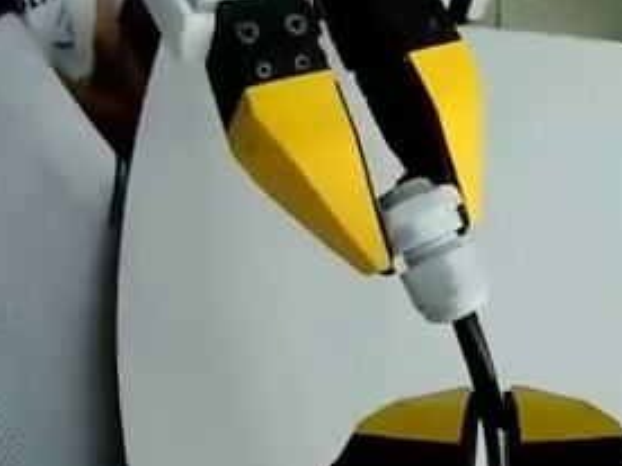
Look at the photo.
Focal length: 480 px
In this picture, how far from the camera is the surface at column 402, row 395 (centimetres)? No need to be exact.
around 28cm
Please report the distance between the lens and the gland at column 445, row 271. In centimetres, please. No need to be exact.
around 10cm
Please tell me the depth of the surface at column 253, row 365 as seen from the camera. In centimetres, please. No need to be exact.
around 29cm
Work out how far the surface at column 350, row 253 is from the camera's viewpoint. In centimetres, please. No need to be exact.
around 11cm
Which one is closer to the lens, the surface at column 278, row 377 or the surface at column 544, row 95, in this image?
the surface at column 278, row 377
